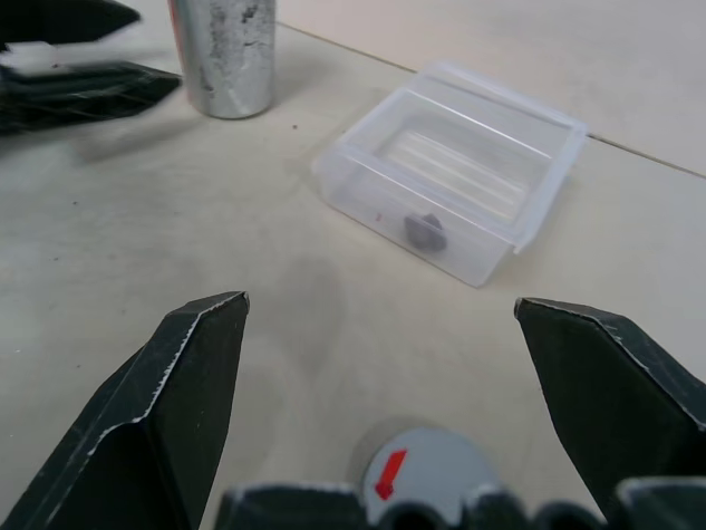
In this picture, how far from the camera is the surface at 315,450? Answer in millimeters. No need to be exact. 155mm
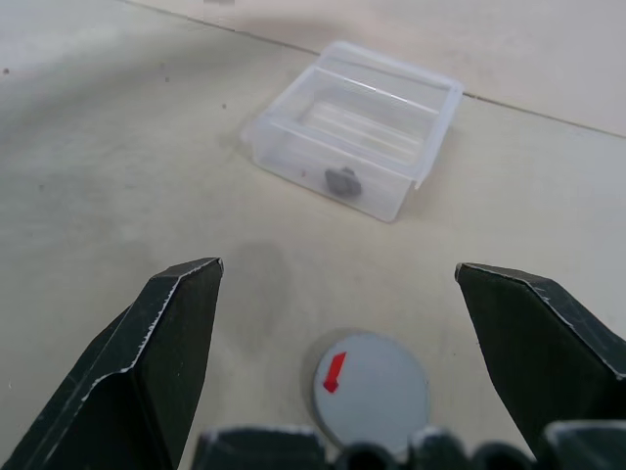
In this picture, how far from the camera is the surface at 181,296? Answer in millimeters. No need to be exact. 73mm
